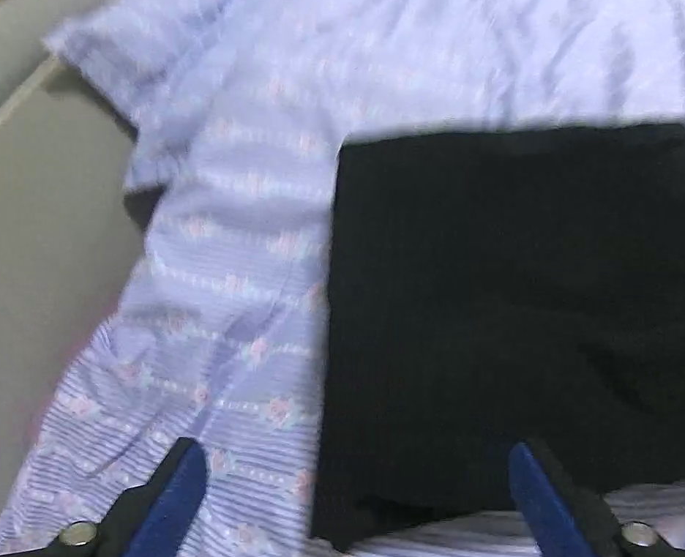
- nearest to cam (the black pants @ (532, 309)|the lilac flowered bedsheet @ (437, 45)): black pants
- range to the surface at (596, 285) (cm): 21.5
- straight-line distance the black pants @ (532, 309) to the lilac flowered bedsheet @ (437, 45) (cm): 38.3
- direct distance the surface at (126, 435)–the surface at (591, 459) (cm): 35.3
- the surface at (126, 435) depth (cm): 34.3
